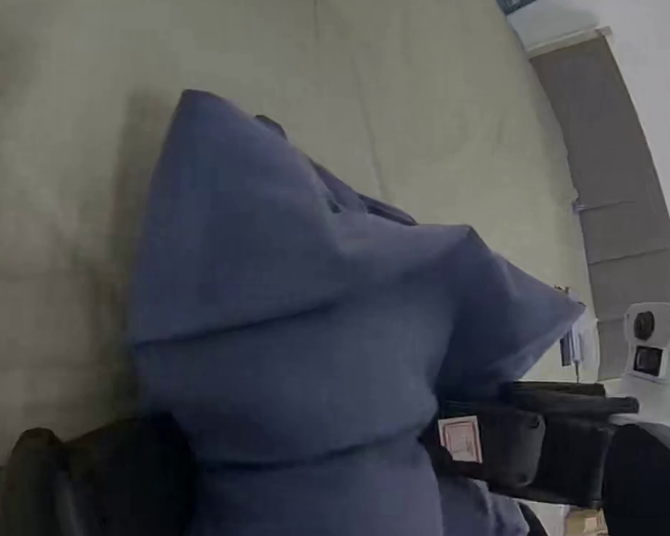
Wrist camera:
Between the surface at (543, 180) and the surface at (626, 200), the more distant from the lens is the surface at (626, 200).
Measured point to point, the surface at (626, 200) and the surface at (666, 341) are 106.1 cm apart.
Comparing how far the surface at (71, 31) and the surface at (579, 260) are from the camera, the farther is the surface at (579, 260).
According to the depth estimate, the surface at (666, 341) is 15.2 cm from the camera.
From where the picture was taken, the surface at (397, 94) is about 23.1 cm away.
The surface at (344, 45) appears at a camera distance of 19.0 cm.
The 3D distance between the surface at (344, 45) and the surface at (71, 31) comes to 14.1 cm.
